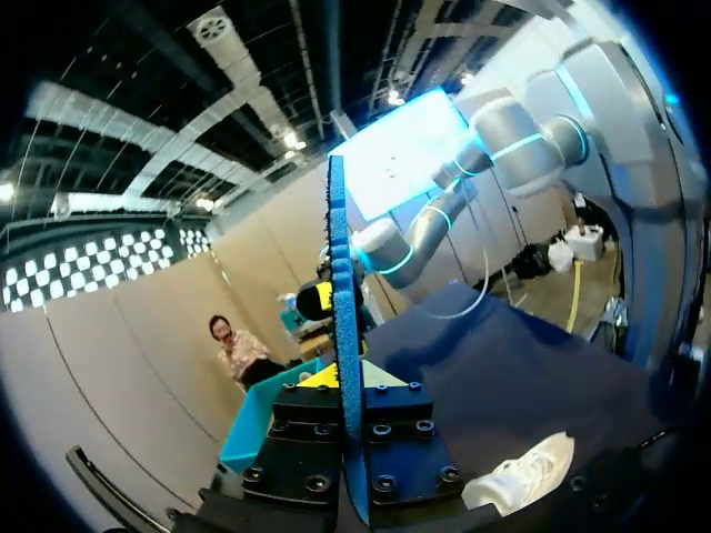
In the depth comparison of point (357, 172) and point (447, 214), the closer one is point (447, 214).
The estimated depth of point (166, 222) from the camera is 4.96 metres.
Along the camera's viewing axis, point (447, 310) is 0.88 metres out.
The range from the camera to point (193, 136) is 3.17 metres.
From where the picture was taken, point (239, 209) is about 6.34 metres away.
